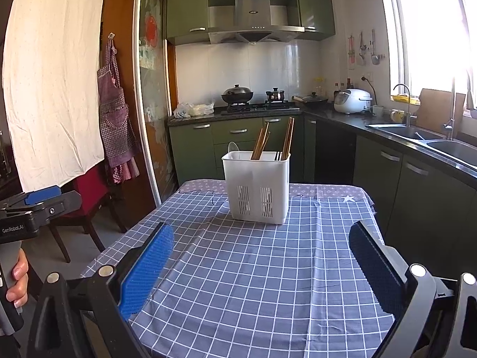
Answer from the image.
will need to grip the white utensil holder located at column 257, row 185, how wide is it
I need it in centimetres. 13.9 cm.
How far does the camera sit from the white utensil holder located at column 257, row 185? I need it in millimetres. 460 mm.
